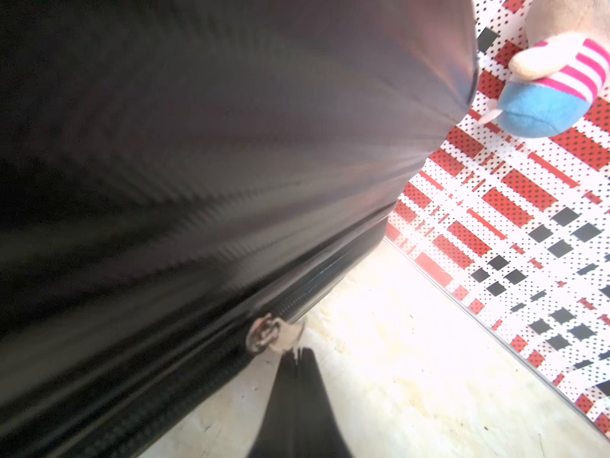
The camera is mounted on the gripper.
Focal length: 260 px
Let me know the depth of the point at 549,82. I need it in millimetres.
Depth: 249 mm.
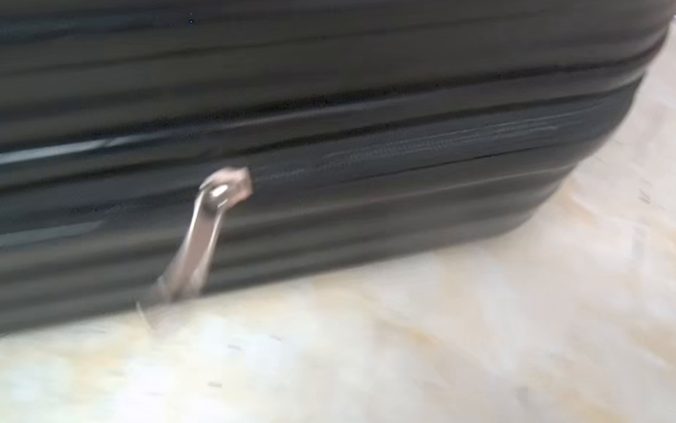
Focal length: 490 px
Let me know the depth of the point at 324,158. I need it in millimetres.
Depth: 150 mm.
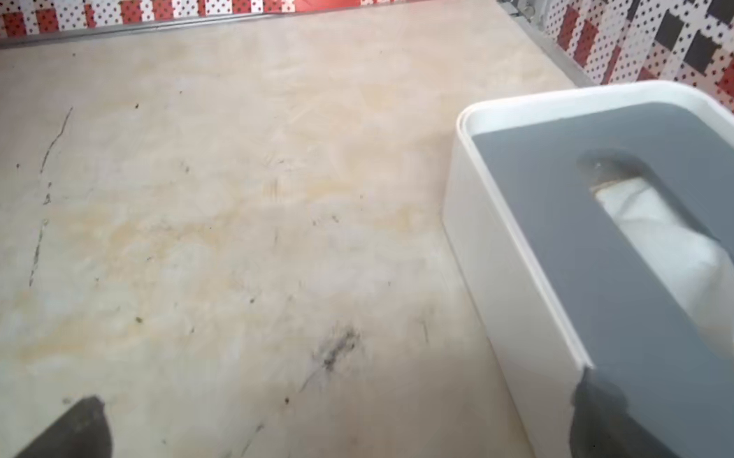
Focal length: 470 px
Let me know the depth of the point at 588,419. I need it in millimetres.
Depth: 102 mm.
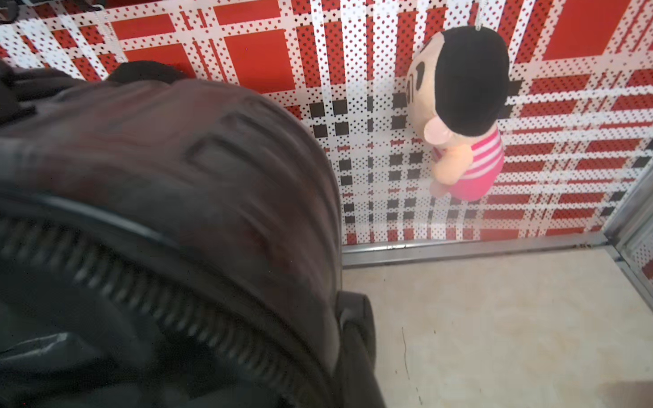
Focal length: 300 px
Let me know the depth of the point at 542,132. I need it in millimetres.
Depth: 424 mm.
